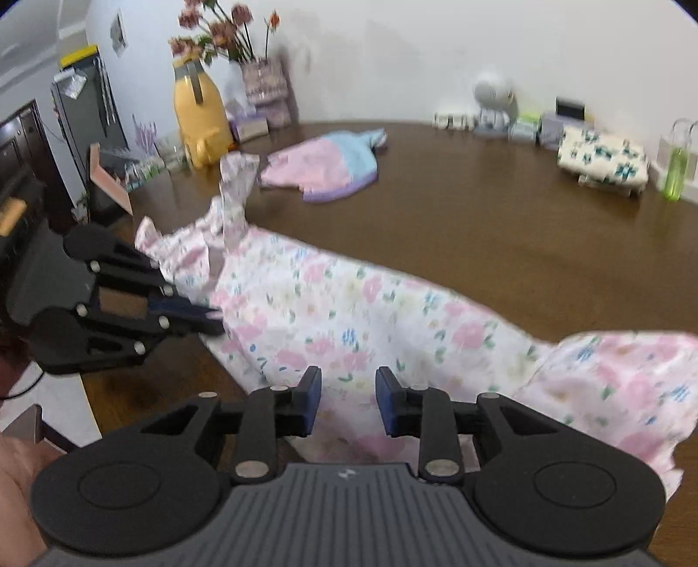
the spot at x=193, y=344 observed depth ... 24.1 cm
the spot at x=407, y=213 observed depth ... 34.3 cm
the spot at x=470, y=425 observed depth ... 8.4 cm
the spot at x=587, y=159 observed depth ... 32.8 cm
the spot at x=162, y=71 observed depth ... 131.3 cm
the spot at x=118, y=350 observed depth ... 17.5 cm
